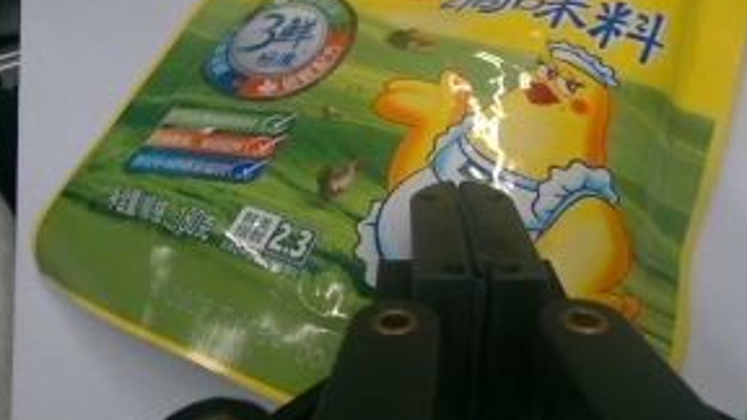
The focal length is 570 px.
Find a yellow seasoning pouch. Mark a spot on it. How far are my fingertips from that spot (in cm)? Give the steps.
Where the fingertips would meet: at (453, 221), depth ≈ 11.2 cm
Yellow seasoning pouch: at (460, 29), depth ≈ 14.4 cm
Forward = object depth - fingertip depth = 14.4 - 11.2 = 3.2 cm
Right of the fingertips ≈ 0.4 cm
Down from the fingertips ≈ -4.7 cm
Total distance = √(forward² + right² + down²) = √(3.2² + 0.4² + (-4.7)²) = 5.7 cm
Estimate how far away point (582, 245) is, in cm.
9.8
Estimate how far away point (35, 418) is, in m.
0.12
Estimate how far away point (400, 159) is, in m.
0.11
